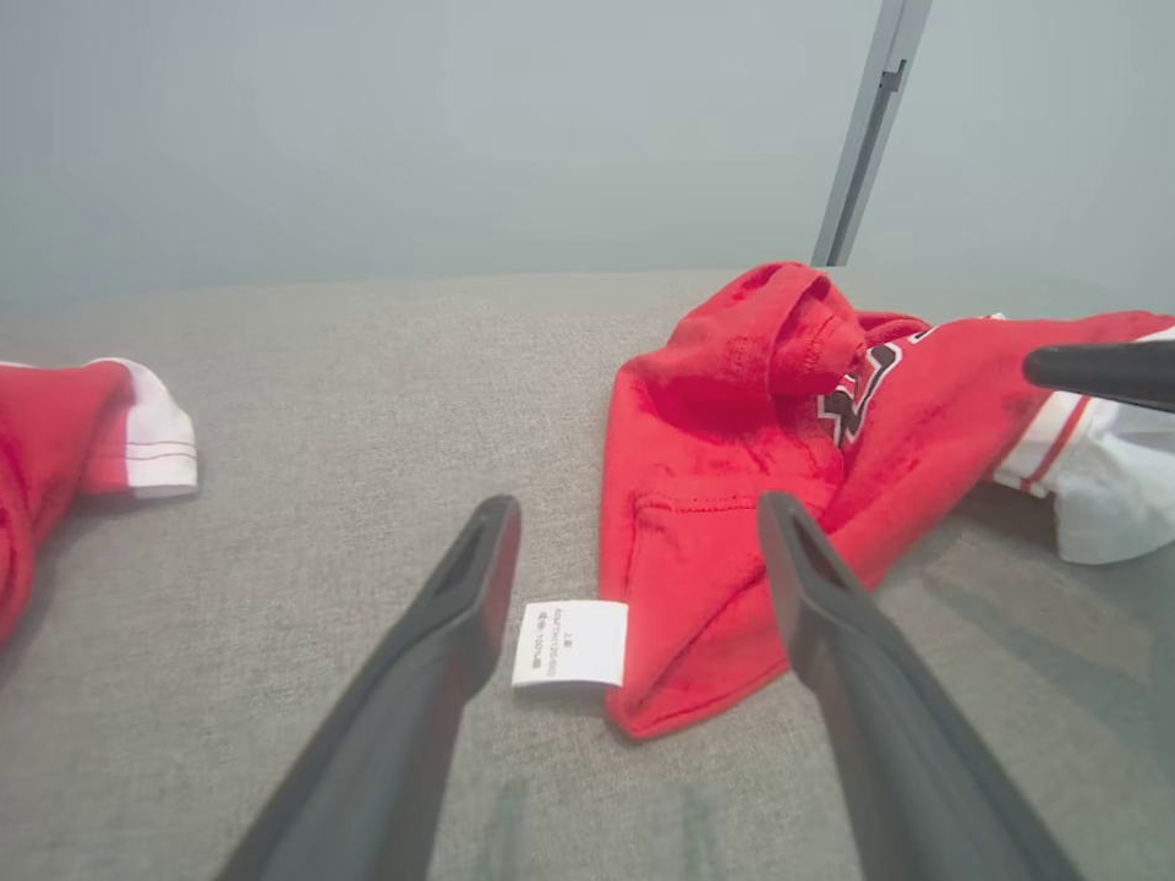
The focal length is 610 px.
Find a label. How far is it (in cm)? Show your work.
Pixel: (568, 643)
Opposite edges: (568, 684), (570, 601)
Size in the image = √((570 − 568)² + (684 − 601)²) = 83 px
Physical size ≈ 2.3 cm
Depth = focal length × physical size / size in the image = 610 × 2.3 / 83 = 16.9 cm
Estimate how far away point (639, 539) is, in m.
0.201
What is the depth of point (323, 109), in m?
0.558
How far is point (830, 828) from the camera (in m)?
0.157
